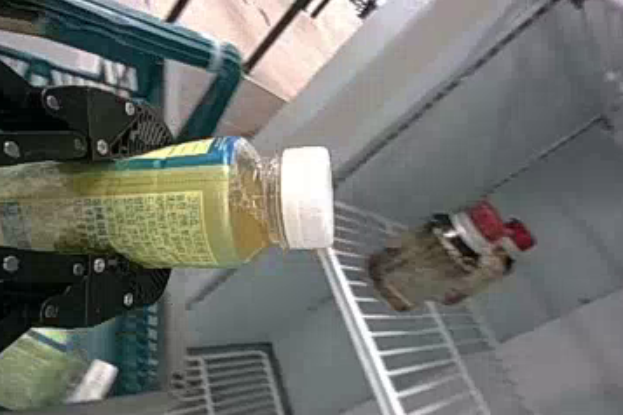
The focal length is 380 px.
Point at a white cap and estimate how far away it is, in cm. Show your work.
Pixel: (306, 183)
Opposite edges: (303, 149), (311, 248)
Apparent size = sqrt((311 - 303)^2 + (248 - 149)^2) = 99 px
Physical size: about 3.9 cm
Depth = focal length * physical size / apparent size = 380 * 3.9 / 99 = 15.0 cm
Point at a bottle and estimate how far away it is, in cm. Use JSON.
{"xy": [191, 204], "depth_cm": 14.0}
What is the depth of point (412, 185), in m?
0.483
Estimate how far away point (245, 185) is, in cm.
14.4
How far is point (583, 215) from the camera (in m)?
0.509
